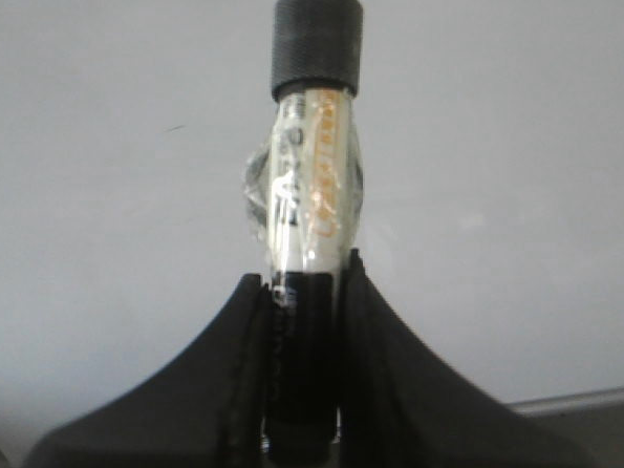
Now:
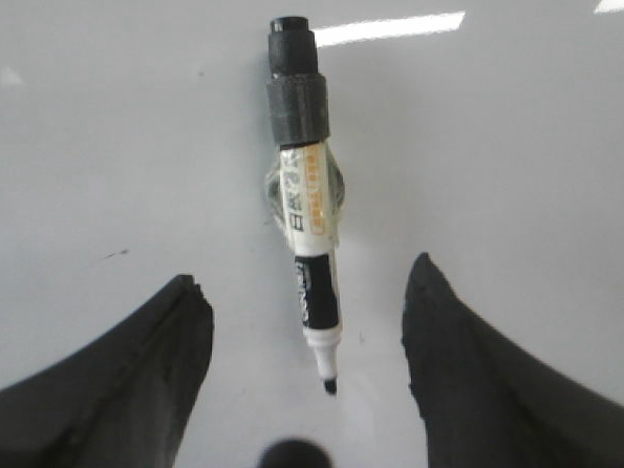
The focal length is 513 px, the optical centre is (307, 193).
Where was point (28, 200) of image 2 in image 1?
[113, 103]
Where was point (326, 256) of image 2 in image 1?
moved
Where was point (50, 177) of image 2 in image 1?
[125, 86]
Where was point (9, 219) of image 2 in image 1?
[102, 117]
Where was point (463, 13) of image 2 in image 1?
out of view
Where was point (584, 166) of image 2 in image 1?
[515, 53]
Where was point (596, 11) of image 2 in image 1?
out of view
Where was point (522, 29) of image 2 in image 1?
out of view
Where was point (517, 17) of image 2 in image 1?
out of view
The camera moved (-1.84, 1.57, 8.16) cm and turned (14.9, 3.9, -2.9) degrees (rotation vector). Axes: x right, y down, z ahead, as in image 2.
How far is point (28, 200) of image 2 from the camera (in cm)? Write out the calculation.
In image 1: (113, 103)
Lens distortion: small
Corrected for the turn = (113, 103) rotated by (-14.9, -3.9, 2.9) degrees = (76, 226)
Disparity in x = 76 - 28 = 48 px
Pixels from centre = 76 - 307 = -231 px
Depth = (focal length * move right - pixels from centre * move ahead) / disparity = (513 * (-1.84) - (-231) * 8.16) / 48 = (-943.92 - (-1884.96)) / 48 = 941.04 / 48 = 19.6 cm
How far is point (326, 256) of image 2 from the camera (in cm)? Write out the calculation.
In image 1: it moved, so can't triangulate
Depth ≈ 18.2 cm
